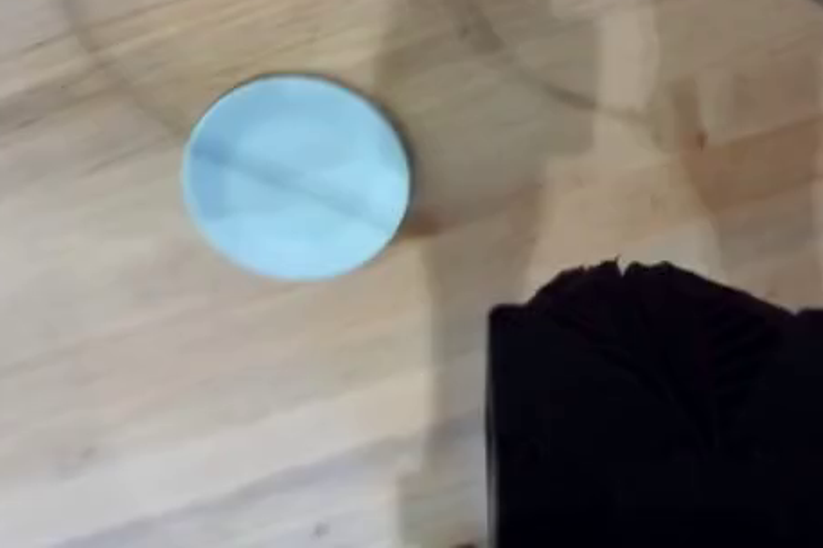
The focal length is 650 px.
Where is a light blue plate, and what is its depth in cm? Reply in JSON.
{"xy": [295, 169], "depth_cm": 34.3}
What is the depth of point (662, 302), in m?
0.169
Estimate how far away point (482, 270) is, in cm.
39.5
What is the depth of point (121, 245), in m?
0.352
